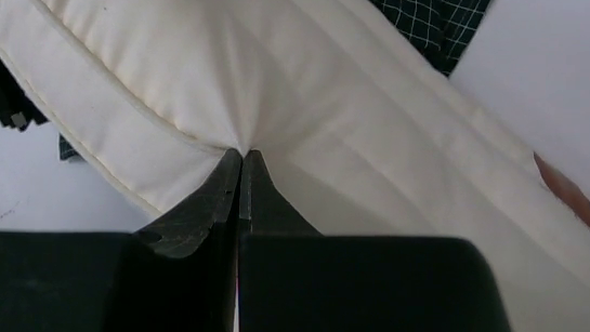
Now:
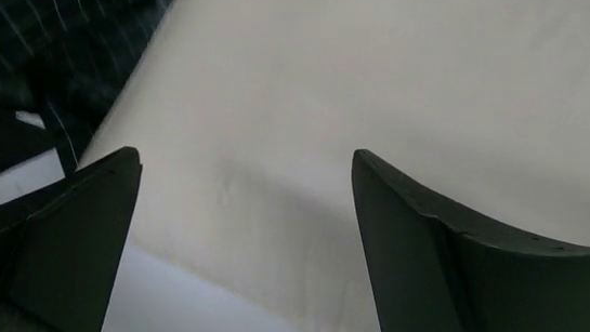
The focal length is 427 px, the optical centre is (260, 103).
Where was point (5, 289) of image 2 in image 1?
on the gripper
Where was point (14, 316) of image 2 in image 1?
on the gripper
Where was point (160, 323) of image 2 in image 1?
out of view
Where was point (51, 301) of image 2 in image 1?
on the gripper
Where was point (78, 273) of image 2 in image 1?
on the gripper
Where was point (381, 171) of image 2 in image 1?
on the gripper
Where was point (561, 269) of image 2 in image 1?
on the gripper
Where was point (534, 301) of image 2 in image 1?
on the gripper
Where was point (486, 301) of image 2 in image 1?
on the gripper
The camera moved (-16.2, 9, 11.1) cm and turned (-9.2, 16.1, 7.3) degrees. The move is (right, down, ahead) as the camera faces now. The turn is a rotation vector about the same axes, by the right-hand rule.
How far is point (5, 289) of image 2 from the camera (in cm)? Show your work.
Same point in image 1: it moves with the camera, so can't triangulate
Depth ≈ 7.3 cm
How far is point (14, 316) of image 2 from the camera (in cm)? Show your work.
Same point in image 1: it moves with the camera, so can't triangulate
Depth ≈ 7.5 cm
